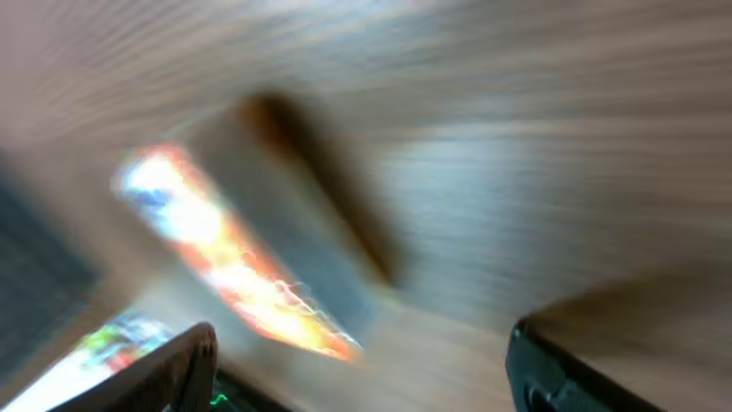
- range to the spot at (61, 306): 21.7 inches.
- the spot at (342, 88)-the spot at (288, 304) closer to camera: The spot at (342, 88).
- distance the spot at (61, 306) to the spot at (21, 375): 4.5 inches.
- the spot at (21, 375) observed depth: 21.5 inches.
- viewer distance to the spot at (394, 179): 3.3 inches.
